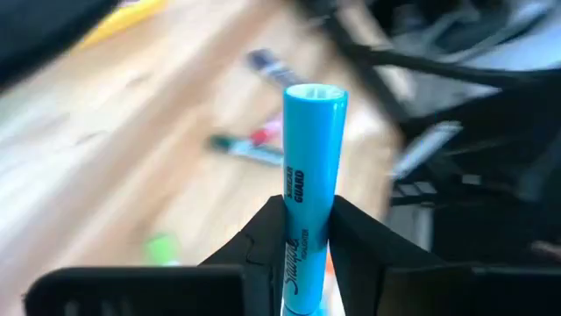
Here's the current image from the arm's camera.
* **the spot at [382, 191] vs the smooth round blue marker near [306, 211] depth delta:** 0.448 m
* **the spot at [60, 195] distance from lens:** 0.228 m
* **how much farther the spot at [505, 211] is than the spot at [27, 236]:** 0.435 m
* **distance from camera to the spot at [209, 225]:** 0.304 m
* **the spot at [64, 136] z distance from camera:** 0.239 m
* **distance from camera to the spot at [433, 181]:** 0.676 m
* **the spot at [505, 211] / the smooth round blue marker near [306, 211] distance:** 0.758 m
